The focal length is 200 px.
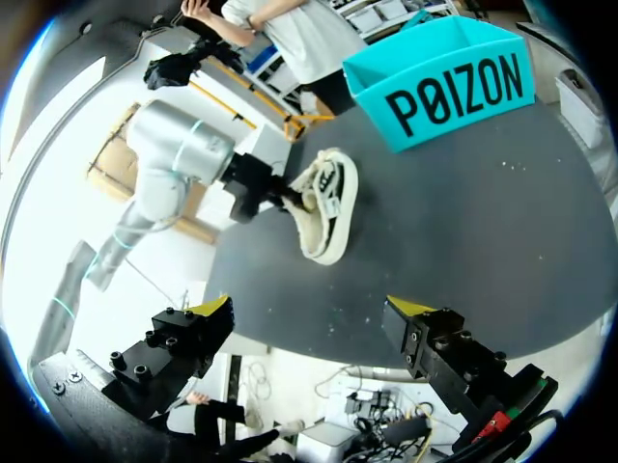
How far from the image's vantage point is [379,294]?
285 millimetres

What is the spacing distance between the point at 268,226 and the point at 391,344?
457mm

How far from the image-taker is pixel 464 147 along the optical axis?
0.266m

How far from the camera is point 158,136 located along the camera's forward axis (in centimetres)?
22.9

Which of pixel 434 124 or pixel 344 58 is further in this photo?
pixel 344 58

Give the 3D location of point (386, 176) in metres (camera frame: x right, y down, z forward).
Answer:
(0.154, -0.103, 0.372)

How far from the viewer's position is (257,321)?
447 millimetres

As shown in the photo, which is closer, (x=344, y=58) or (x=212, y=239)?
(x=344, y=58)

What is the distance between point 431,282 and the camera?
9.36 inches

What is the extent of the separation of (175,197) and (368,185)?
367mm

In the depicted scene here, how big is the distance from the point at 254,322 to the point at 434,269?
411mm

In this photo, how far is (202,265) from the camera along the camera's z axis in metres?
1.478

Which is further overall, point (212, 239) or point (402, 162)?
point (212, 239)

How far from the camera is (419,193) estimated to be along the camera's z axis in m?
0.307

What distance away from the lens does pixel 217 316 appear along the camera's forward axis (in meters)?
0.089

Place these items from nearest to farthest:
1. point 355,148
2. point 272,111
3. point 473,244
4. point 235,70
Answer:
1. point 473,244
2. point 355,148
3. point 235,70
4. point 272,111

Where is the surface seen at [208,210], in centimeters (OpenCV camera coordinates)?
(-37.9, -6.6, 70.7)

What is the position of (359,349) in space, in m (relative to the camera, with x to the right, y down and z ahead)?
(0.078, 0.184, 0.262)

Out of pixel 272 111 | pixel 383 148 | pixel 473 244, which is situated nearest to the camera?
pixel 473 244

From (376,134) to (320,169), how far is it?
195 millimetres

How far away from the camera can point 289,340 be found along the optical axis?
360mm

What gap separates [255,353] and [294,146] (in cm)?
137.9

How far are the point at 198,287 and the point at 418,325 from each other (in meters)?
1.438
